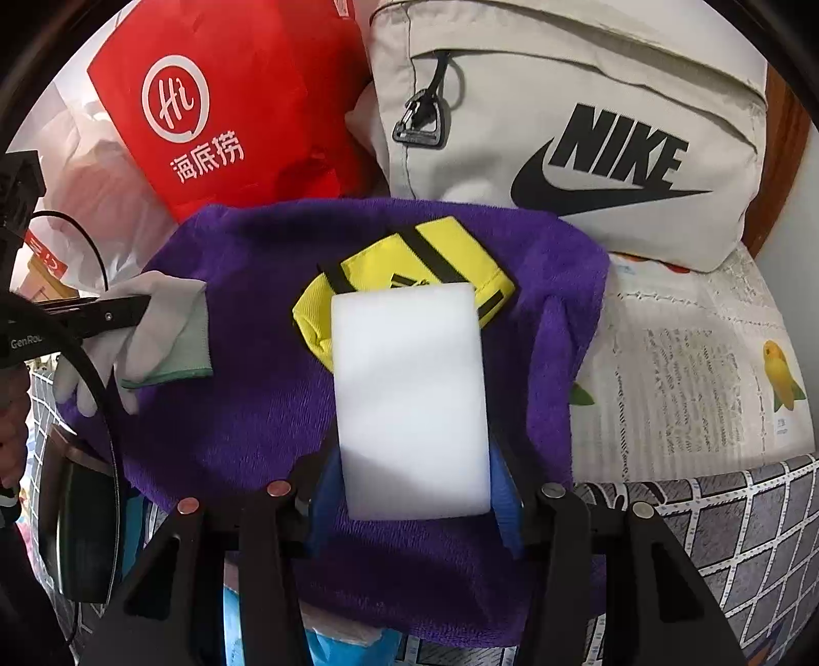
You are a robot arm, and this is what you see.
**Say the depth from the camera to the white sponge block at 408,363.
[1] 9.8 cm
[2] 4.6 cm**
[1] 9.8 cm

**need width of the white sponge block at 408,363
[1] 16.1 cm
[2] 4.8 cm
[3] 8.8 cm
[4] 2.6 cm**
[2] 4.8 cm

